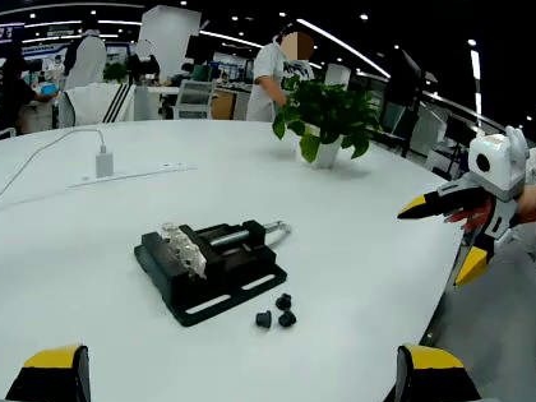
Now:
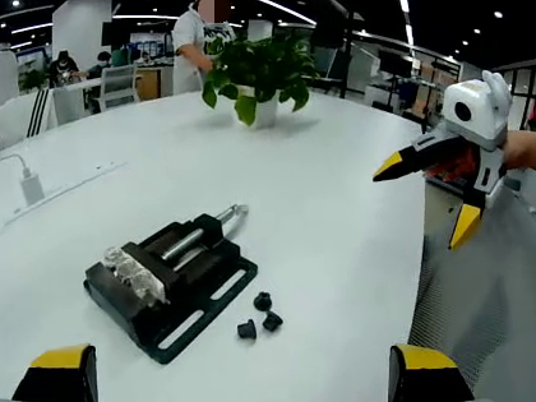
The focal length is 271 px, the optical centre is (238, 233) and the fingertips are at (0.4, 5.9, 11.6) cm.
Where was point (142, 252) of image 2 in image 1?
[194, 234]
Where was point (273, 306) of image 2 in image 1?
[291, 307]
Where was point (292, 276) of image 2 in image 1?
[315, 289]
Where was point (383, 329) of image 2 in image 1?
[381, 352]
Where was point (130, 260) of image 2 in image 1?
[183, 236]
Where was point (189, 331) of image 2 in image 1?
[214, 307]
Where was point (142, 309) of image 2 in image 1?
[184, 273]
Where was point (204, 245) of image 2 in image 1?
[246, 246]
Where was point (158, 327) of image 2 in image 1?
[189, 298]
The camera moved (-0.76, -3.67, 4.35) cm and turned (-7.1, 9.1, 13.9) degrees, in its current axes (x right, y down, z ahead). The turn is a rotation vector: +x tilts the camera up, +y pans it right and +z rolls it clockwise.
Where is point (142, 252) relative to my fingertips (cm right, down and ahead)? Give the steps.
Same point in image 1: (194, 234)
Lens distortion: small
Without the rotation = (194, 234) rotated by (7.1, -9.1, -13.9) degrees = (146, 216)
Parallax in y = 216 - 252 = -36 px
Pixels from centre = 216 - 233 = -17 px
Depth = (focal length * move down - pixels from centre * move ahead) / parallax = (271 * (-3.67) - (-17) * 4.35) / (-36) = (-994.57 - (-73.95)) / (-36) = -920.62 / (-36) = 25.6 cm
Right of the camera ≈ -9.5 cm
Down from the camera ≈ 1.8 cm
Offset = (right, down, depth) - fingertips = (-9.5, 1.8, 25.6) - (0.4, 5.9, 11.6) = (-9.9, -4.1, 14.0) cm
Between the fingers? no
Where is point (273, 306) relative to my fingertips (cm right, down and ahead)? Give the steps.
Same point in image 1: (291, 307)
Lens distortion: small
Without the rotation = (291, 307) rotated by (7.1, -9.1, -13.9) degrees = (258, 262)
Parallax in y = 262 - 306 = -44 px
Pixels from centre = 262 - 233 = 29 px
Depth = (focal length * move down - pixels from centre * move ahead) / parallax = (271 * (-3.67) - 29 * 4.35) / (-44) = (-994.57 - 126.15) / (-44) = -1120.72 / (-44) = 25.5 cm
Right of the camera ≈ 3.4 cm
Down from the camera ≈ 7.1 cm
Offset = (right, down, depth) - fingertips = (3.4, 7.1, 25.5) - (0.4, 5.9, 11.6) = (3.0, 1.2, 13.9) cm
Between the fingers? no
